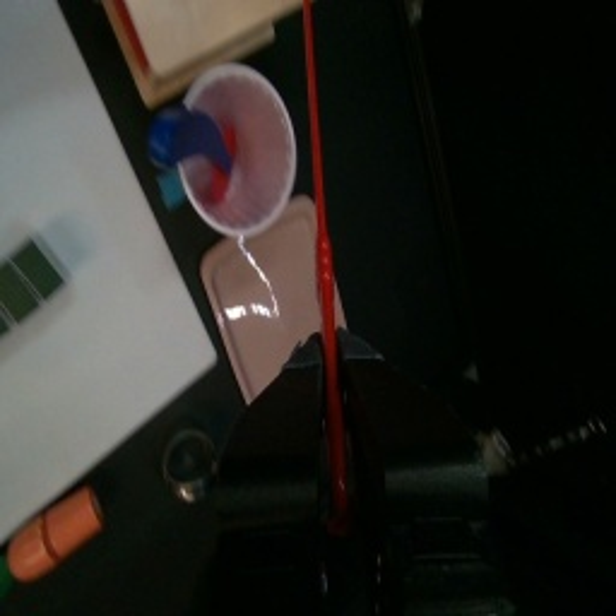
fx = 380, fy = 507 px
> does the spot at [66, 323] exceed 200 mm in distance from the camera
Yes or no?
yes
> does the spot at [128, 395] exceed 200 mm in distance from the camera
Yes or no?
yes
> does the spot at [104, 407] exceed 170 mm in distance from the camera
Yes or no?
yes
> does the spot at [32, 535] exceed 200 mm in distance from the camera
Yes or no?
yes
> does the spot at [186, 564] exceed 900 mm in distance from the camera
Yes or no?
no
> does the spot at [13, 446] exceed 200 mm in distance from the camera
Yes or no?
yes
